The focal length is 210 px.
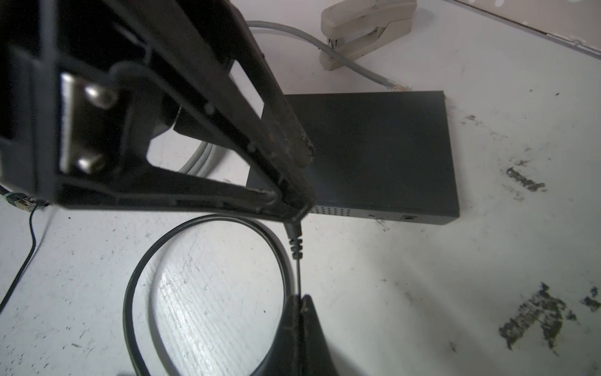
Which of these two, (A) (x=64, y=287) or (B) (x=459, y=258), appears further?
(A) (x=64, y=287)

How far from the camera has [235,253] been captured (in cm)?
18.4

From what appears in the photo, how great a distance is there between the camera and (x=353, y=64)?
23.7 cm

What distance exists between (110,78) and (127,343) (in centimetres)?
21.0

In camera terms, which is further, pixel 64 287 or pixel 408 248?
pixel 64 287

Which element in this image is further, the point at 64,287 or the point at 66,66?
the point at 64,287

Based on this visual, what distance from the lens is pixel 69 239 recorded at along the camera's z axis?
0.218 m

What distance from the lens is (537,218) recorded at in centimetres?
15.6

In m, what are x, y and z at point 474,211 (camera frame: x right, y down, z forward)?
(0.136, 0.020, 0.165)

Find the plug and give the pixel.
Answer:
[294,237]

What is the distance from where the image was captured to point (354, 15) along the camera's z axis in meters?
0.201

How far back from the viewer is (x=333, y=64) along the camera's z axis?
236 millimetres

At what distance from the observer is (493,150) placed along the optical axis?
17.9 cm

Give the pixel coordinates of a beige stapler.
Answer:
(367, 29)

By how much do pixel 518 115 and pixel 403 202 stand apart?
141 mm

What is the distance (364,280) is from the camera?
0.161 metres

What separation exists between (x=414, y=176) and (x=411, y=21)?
0.181m

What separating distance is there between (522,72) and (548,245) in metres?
0.153

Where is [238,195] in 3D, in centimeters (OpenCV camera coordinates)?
(-2.3, 0.4, 7.8)
